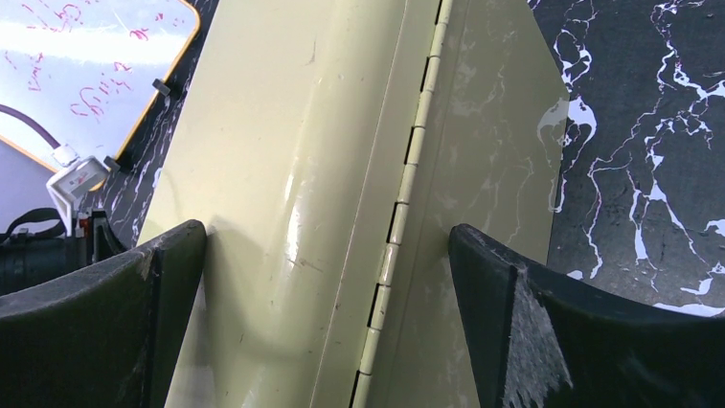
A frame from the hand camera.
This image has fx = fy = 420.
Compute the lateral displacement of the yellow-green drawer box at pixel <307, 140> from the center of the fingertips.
left by 0.004 m
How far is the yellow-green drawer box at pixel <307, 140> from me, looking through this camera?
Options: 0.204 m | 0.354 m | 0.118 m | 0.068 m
0.118 m
